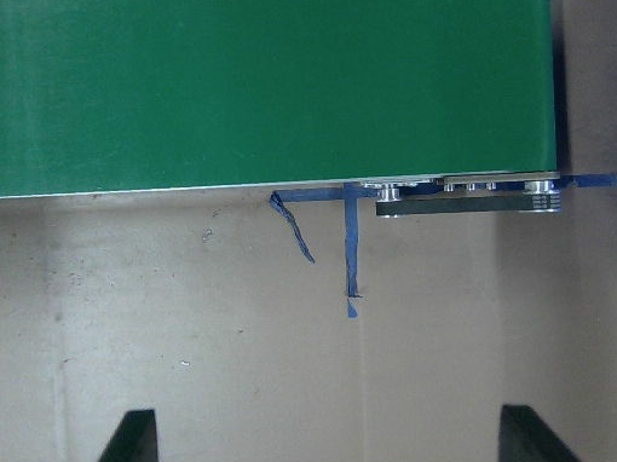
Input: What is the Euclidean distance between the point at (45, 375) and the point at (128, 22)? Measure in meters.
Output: 0.293 meters
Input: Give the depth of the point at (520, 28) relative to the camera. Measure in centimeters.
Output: 38.2 centimeters
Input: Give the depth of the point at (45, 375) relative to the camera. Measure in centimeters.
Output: 46.2 centimeters
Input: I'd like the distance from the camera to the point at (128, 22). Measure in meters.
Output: 0.378 meters
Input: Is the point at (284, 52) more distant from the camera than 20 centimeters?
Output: Yes
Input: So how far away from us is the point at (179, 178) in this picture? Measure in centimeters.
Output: 38.3 centimeters
